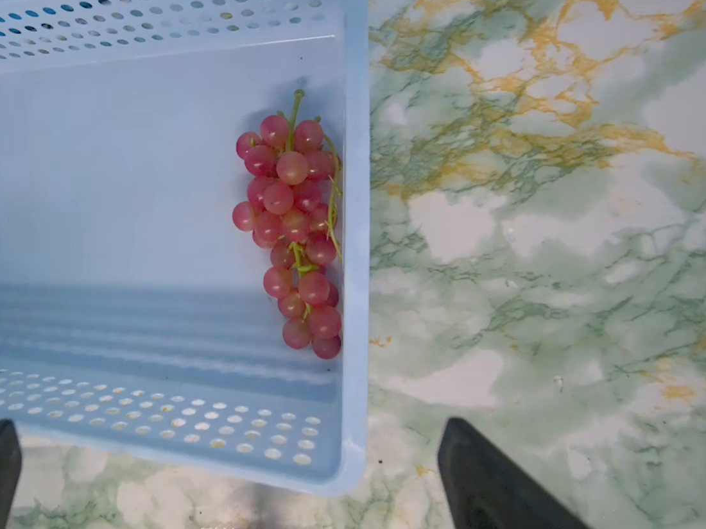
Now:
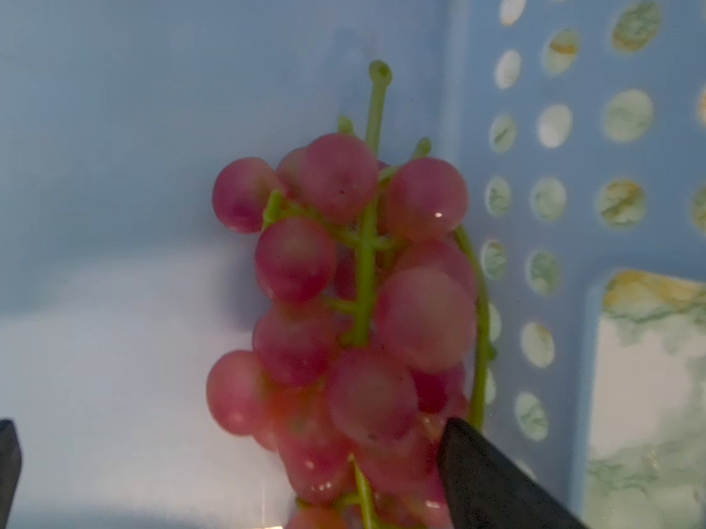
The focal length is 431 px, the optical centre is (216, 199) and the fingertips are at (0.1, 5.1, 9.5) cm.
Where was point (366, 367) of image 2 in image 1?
[285, 194]
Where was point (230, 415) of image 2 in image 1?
[241, 222]
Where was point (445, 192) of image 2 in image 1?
[312, 131]
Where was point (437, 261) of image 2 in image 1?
[312, 155]
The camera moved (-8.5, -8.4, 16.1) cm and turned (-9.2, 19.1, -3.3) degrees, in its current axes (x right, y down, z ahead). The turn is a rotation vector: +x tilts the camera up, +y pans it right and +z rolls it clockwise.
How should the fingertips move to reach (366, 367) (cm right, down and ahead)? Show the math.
Match in image 1: (285, 194)
Lens distortion: small
Corrected for the turn = (285, 194) rotated by (9.2, -19.1, 3.3) degrees = (142, 123)
Parallax in y = 123 − 367 = -244 px
Pixels from centre = 123 − 199 = -76 px
Depth = (focal length × move down − pixels from centre × move ahead) / parallax = (431 × (-8.4) − (-76) × 16.1) / (-244) = (-3620.4 − (-1223.6)) / (-244) = -2396.8 / (-244) = 9.8 cm
Right of the camera ≈ 3.4 cm
Down from the camera ≈ 3.6 cm
Offset = (right, down, depth) − fingertips = (3.4, 3.6, 9.8) − (0.1, 5.1, 9.5) = (3.3, -1.5, 0.3) cm
If I closed now, would that point be between the fingertips? maybe
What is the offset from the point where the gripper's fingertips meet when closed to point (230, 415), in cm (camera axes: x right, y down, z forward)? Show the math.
Match in image 1: (241, 222)
Lens distortion: small
Corrected for the turn = (241, 222) rotated by (9.2, -19.1, 3.3) degrees = (94, 149)
Parallax in y = 149 − 415 = -266 px
Pixels from centre = 149 − 199 = -50 px
Depth = (focal length × move down − pixels from centre × move ahead) / parallax = (431 × (-8.4) − (-50) × 16.1) / (-266) = (-3620.4 − (-805)) / (-266) = -2815.4 / (-266) = 10.6 cm
Right of the camera ≈ 0.3 cm
Down from the camera ≈ 5.0 cm
Offset = (right, down, depth) − fingertips = (0.3, 5.0, 10.6) − (0.1, 5.1, 9.5) = (0.2, -0.1, 1.1) cm
If I closed now, would that point be between the fingertips? maybe
